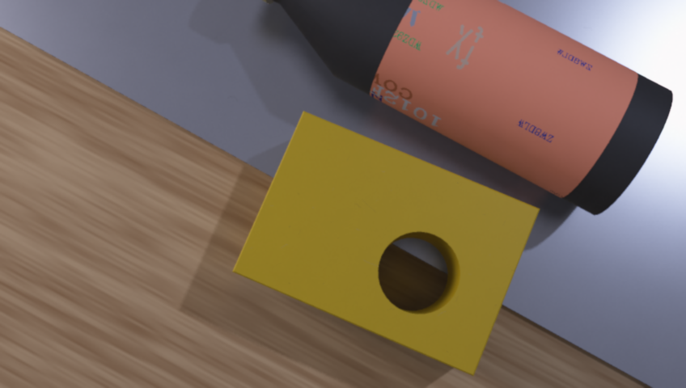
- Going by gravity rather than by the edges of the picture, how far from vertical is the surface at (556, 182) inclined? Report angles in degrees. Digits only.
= 18
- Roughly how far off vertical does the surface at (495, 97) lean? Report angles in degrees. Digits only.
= 62
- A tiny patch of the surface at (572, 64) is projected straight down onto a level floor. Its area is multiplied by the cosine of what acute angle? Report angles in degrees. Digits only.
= 23
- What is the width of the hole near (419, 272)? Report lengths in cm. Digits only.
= 3
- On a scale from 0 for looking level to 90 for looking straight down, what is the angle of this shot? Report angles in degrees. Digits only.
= 83
